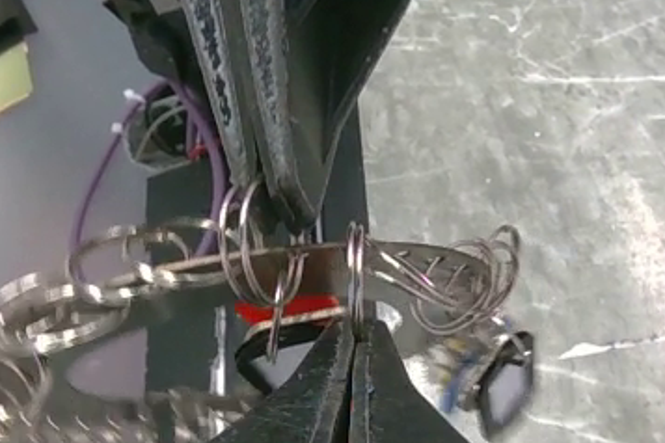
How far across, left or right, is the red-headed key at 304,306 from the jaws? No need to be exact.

I'd say 1 centimeter left.

